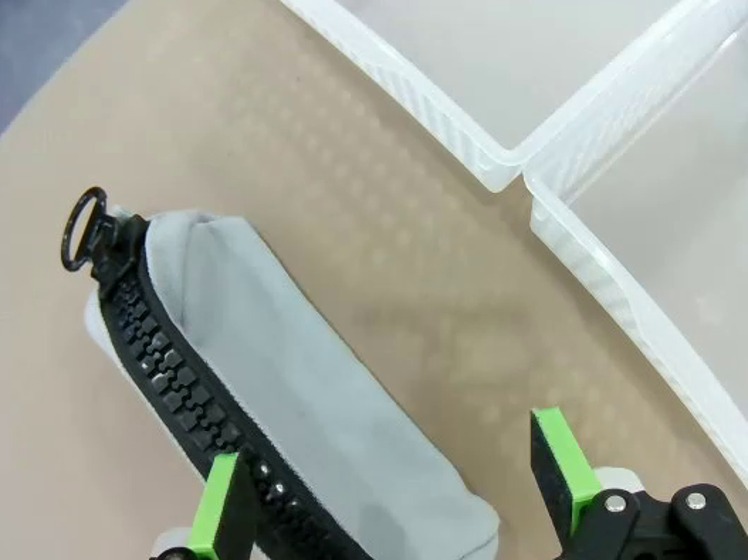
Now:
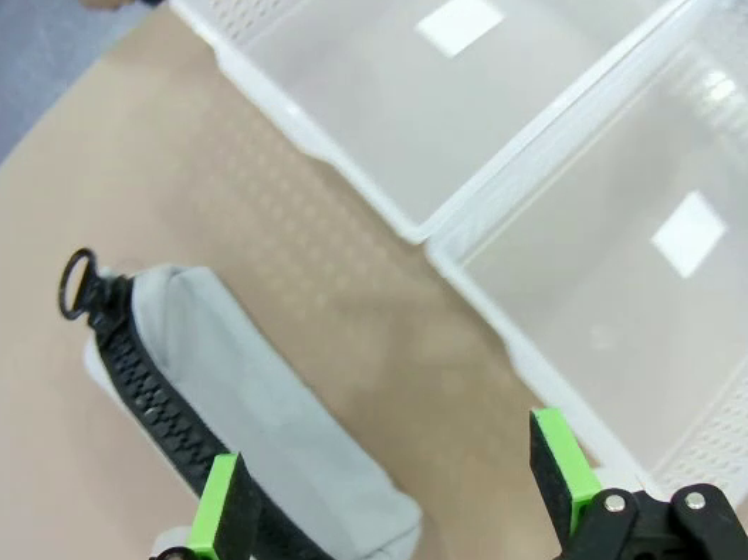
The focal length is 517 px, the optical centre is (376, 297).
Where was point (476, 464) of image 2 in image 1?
hidden
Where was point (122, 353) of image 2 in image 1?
[127, 304]
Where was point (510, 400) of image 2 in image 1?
[606, 381]
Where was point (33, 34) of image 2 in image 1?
[66, 22]
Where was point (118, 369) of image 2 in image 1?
[121, 324]
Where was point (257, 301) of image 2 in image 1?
[301, 258]
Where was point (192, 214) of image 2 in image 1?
[226, 158]
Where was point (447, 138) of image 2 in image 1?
[527, 74]
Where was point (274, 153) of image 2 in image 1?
[324, 89]
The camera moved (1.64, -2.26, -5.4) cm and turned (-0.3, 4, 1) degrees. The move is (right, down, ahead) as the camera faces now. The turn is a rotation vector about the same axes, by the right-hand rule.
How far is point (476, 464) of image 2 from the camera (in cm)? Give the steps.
In image 1: hidden, so can't triangulate
Estimated depth ≈ 29.0 cm
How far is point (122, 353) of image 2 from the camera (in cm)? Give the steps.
In image 1: (127, 304)
Lens distortion: too large to triangulate
Estimated depth ≈ 21.9 cm
